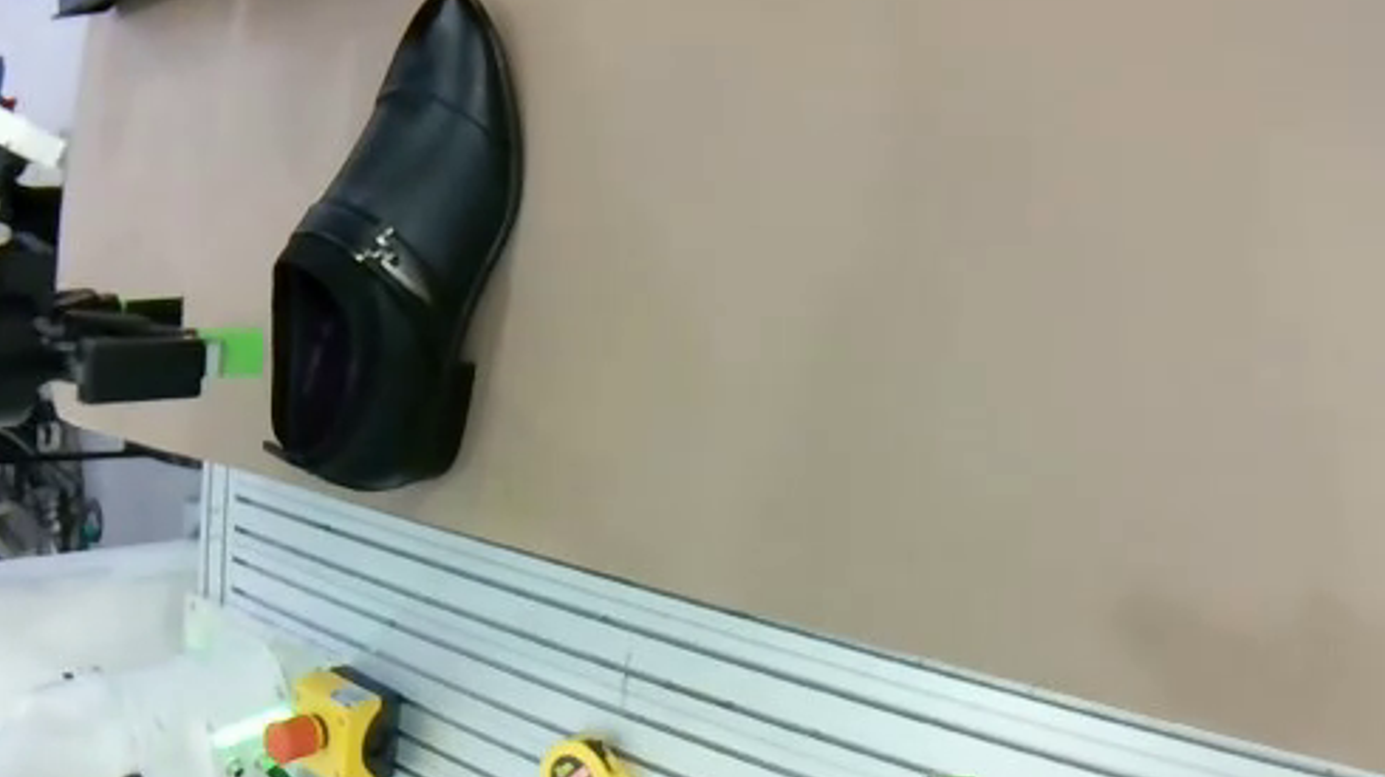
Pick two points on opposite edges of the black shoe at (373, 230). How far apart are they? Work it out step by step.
Actual size ≈ 10.2 cm
Edge pixels: (305, 214), (495, 260)
Size in pixels = √((495 - 305)² + (260 - 214)²) = 195 px
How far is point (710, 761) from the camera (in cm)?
65.3
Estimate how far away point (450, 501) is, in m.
0.57
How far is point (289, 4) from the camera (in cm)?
62.9
